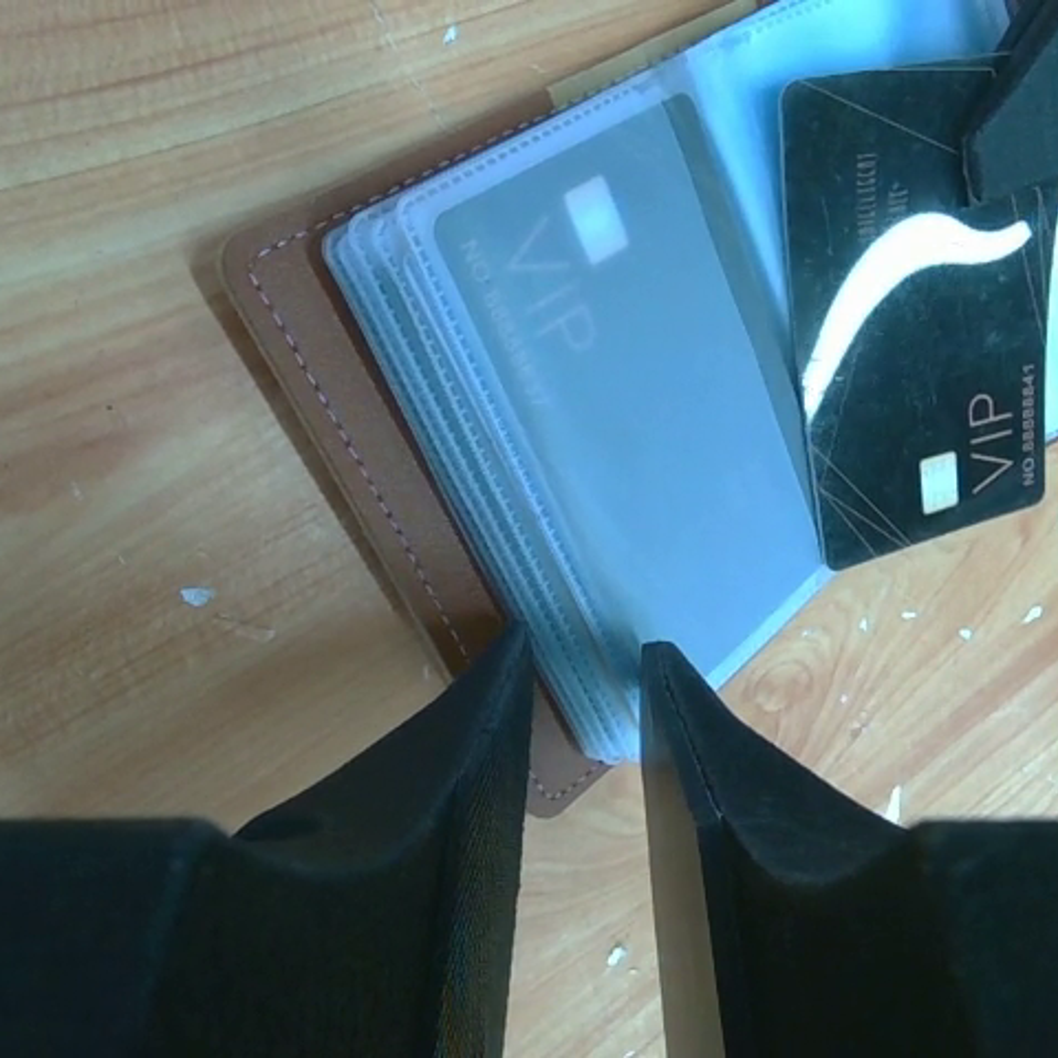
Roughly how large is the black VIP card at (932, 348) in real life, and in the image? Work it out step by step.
True span ≈ 8.3 cm
Edges: (910, 69), (947, 532)
Apparent span = √((947 − 910)² + (532 − 69)²) = 464 px
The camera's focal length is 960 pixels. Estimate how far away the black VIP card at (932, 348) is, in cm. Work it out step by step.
Distance = focal length × true span ÷ apparent span = 960 × 8.3 ÷ 464 = 17.2 cm
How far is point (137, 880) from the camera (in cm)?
3.2
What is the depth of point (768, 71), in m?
0.155
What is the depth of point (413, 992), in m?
0.055
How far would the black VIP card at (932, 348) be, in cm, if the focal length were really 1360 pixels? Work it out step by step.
Distance = focal length × true span ÷ apparent span = 1360 × 8.3 ÷ 464 = 24.3 cm
